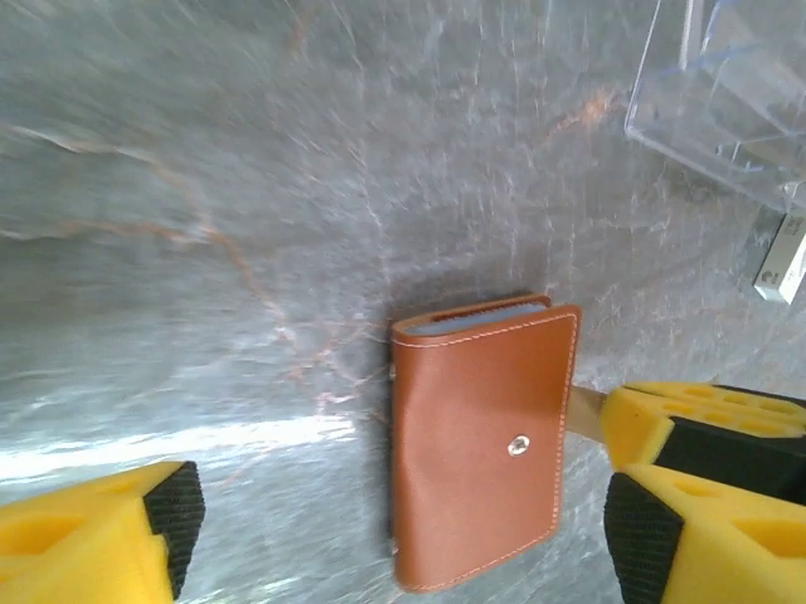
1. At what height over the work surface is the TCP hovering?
The tips are 6.8cm up.
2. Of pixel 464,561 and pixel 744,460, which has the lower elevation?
Pixel 464,561 is lower.
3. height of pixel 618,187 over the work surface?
It's 0.0cm up.
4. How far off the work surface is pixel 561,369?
Its height is 2.5cm.
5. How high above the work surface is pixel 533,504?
It's 2.3cm up.
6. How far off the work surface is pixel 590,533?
It's 0.0cm up.
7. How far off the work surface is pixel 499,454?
Its height is 2.2cm.
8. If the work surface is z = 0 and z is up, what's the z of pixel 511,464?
Its height is 2.2cm.
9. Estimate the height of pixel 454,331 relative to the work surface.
It's 1.8cm up.
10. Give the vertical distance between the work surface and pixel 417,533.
Its height is 1.7cm.
